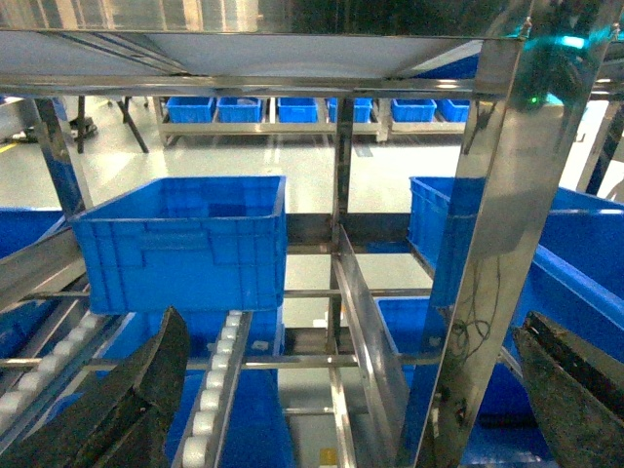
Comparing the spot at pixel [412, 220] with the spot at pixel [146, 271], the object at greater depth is the spot at pixel [412, 220].
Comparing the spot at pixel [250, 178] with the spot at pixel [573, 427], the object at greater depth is the spot at pixel [250, 178].
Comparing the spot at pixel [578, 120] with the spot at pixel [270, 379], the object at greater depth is the spot at pixel [270, 379].
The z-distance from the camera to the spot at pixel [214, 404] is 0.465 meters.
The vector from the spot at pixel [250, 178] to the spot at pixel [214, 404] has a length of 0.626 meters.
